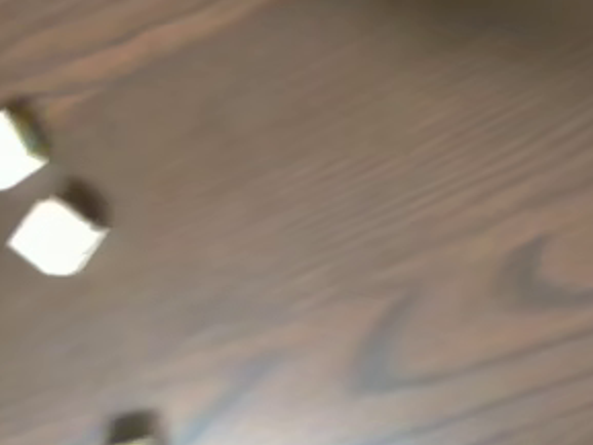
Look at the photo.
Distance from camera to the point at column 475, row 27: does it exceed 180 mm?
yes

So how far away from us is the point at column 239, row 87 in this picture in millimeters? A rough figure will do.
384 mm or so.

What is the true 3D distance from the point at column 468, row 97 to the point at column 239, row 87 in millimeters? A rough figure will do.
Around 128 mm.

camera to the point at column 35, row 386 distance pls
Measure in millimeters. A rough figure will do.
376 mm, roughly.

Please report the distance between the lens and the point at column 103, row 363. Measure in millimeters. A rough figure will do.
Somewhere near 374 mm.

what depth is the point at column 468, row 97 at
Measure in millimeters. A rough figure will do.
Roughly 372 mm from the viewpoint.

